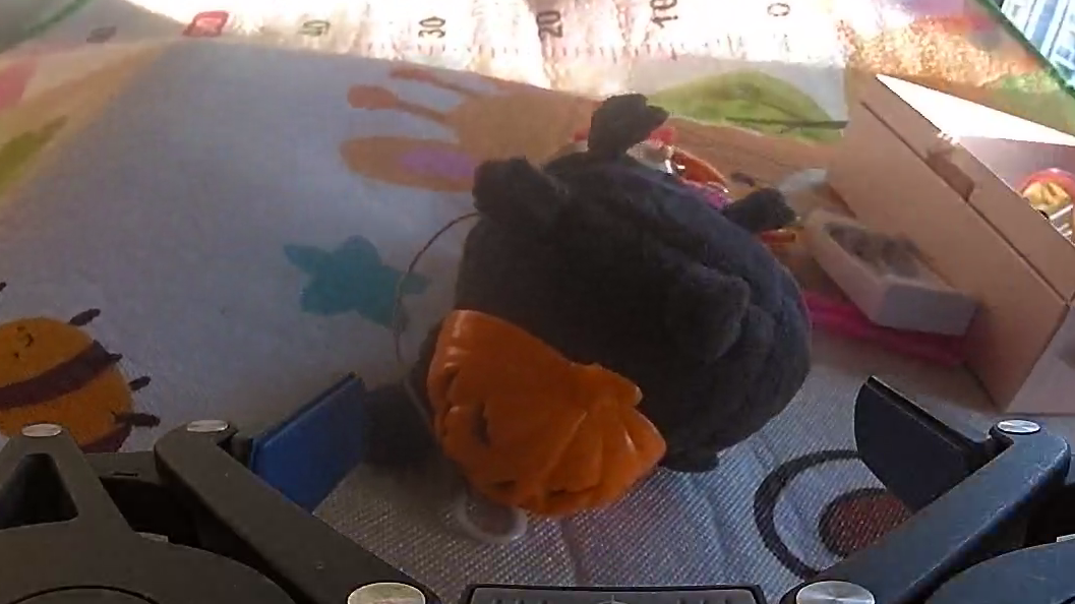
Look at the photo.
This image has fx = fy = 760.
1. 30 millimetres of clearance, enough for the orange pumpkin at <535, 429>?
No
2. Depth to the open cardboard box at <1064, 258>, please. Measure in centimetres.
24 centimetres
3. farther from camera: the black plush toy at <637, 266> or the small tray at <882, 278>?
The small tray
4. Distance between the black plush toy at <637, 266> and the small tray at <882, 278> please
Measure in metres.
0.16 metres
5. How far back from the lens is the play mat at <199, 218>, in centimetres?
22 centimetres
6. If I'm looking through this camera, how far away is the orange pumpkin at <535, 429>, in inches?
6 inches
